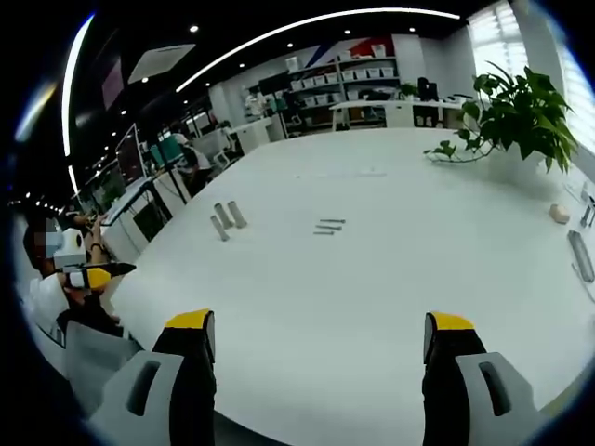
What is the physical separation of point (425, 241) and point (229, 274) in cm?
34.4

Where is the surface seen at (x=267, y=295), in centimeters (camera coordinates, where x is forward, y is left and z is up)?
(28.0, 6.3, -10.1)

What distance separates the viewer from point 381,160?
57.0 cm

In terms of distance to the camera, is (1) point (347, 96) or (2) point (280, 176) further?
(1) point (347, 96)

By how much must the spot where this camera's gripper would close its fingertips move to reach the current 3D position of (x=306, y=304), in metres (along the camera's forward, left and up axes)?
(0.129, 0.009, -0.042)

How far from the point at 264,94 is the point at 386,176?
155.57 inches

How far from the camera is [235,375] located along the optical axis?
0.184 meters

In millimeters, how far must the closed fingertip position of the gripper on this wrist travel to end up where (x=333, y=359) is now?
108

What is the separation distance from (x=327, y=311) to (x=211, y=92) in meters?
6.893

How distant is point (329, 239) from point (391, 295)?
0.151m

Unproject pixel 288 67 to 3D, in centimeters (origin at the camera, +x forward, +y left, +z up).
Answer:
(405.4, 57.3, 437.0)

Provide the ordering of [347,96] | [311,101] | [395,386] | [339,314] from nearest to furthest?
[395,386], [339,314], [347,96], [311,101]

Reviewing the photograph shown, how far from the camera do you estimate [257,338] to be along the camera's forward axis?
8.86 inches

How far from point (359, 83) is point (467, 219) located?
16.789 feet

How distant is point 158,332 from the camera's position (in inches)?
9.63

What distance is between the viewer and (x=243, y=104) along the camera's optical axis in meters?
4.834

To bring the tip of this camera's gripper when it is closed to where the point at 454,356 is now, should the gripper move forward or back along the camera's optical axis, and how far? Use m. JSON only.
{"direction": "back", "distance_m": 0.072}

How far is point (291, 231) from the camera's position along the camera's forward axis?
38.8cm

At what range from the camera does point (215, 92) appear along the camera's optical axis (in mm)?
4576

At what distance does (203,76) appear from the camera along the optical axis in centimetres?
390.0

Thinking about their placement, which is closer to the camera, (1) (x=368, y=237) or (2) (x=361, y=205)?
(1) (x=368, y=237)

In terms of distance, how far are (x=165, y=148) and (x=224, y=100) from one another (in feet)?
15.291

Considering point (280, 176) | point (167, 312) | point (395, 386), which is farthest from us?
point (280, 176)

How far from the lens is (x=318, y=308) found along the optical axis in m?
0.245

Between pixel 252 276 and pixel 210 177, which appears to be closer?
pixel 252 276

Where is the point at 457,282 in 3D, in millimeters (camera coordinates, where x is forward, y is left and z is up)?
(211, -206, -77)

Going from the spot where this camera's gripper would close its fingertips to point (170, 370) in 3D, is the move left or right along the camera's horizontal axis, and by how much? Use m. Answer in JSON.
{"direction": "left", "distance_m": 0.059}
